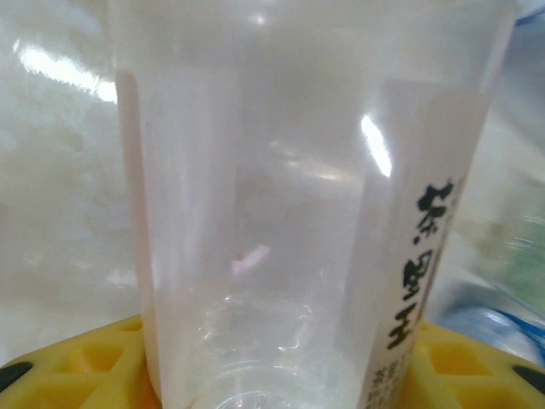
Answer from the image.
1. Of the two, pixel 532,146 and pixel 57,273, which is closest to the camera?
pixel 57,273
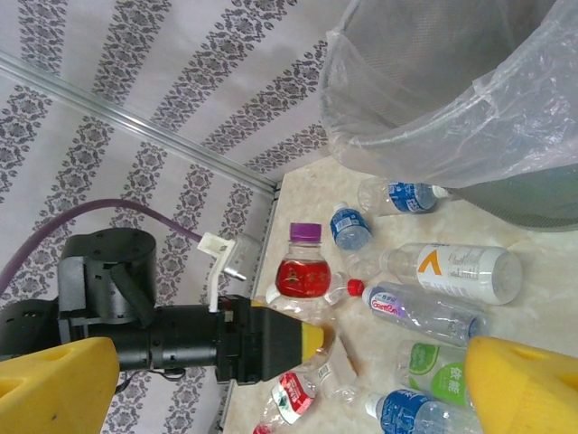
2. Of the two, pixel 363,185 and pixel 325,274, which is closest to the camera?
pixel 325,274
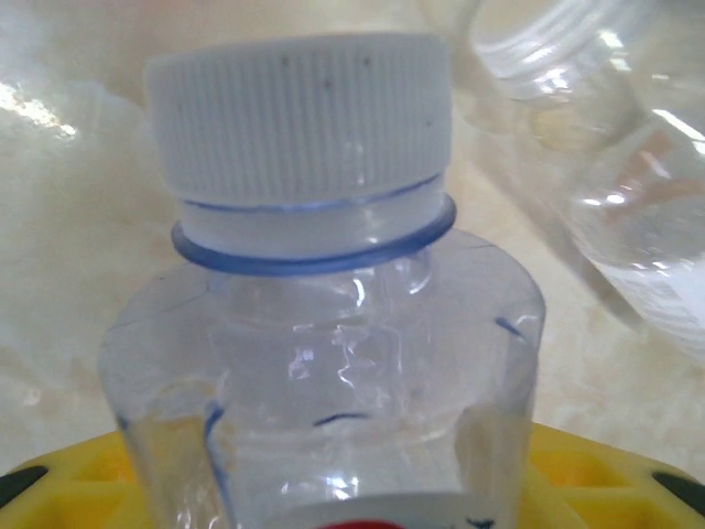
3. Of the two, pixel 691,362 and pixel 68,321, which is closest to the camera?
pixel 68,321
